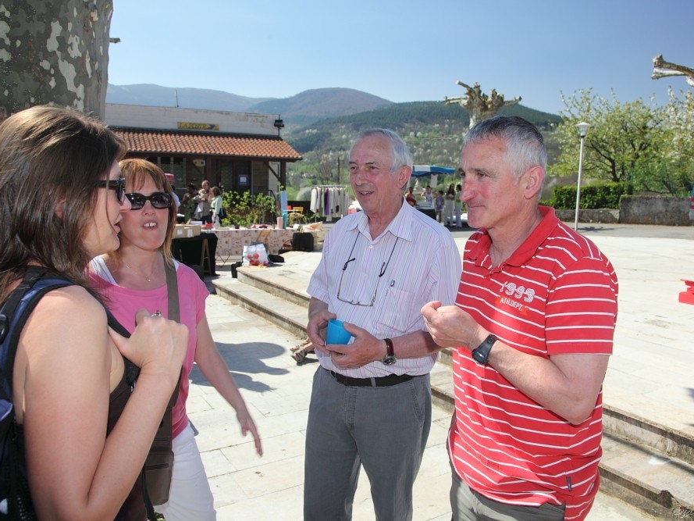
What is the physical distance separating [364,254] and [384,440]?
0.81m

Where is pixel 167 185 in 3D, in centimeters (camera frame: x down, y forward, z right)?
(-34, 244, -82)

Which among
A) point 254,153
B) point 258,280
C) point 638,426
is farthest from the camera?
point 254,153

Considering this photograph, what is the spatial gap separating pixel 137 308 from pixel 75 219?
3.43 feet

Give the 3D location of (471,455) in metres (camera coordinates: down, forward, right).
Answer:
(0.65, 1.73, 0.41)

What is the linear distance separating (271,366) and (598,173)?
31710mm

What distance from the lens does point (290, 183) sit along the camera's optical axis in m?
52.2

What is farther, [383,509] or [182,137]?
[182,137]

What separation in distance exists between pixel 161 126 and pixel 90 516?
96.3ft

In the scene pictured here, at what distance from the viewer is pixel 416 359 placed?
224 centimetres

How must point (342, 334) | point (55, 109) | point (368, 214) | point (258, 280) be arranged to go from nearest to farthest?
point (55, 109), point (342, 334), point (368, 214), point (258, 280)

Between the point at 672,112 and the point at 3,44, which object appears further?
the point at 672,112

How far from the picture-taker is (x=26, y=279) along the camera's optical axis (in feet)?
3.59

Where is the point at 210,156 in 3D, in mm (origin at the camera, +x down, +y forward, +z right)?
(-5107, 26049, -6708)

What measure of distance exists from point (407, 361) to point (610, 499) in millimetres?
1742

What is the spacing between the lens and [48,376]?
1.02m

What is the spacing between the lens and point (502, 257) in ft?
5.97

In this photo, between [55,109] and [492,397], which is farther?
[492,397]

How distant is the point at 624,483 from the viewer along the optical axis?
2915 mm

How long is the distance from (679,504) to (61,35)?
3692 mm

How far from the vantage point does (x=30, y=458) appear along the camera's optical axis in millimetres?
1038

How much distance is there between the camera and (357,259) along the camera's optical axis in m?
2.43

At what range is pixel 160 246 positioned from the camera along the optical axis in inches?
92.2
